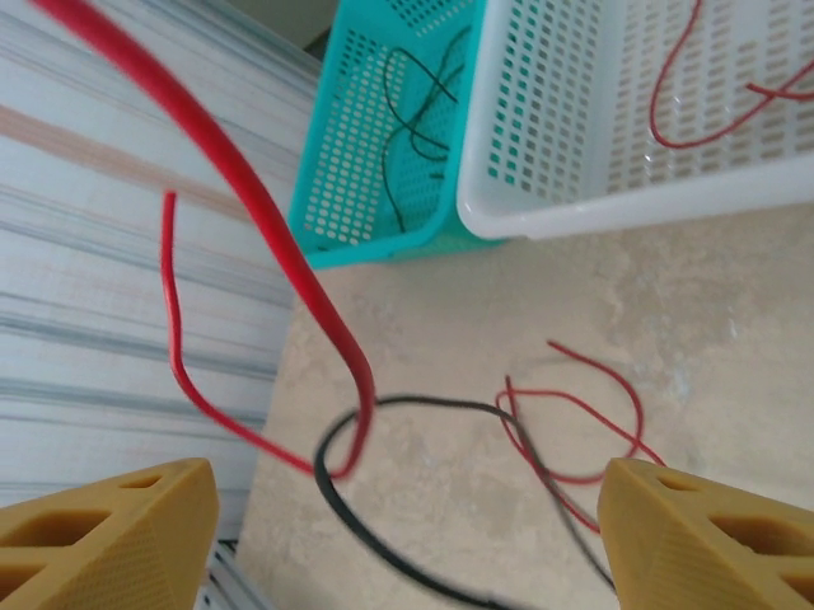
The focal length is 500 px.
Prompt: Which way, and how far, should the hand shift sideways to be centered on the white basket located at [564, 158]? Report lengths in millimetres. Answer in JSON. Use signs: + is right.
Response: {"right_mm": 111}

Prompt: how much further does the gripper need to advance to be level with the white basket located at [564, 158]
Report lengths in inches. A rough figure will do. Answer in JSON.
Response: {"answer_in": 12}

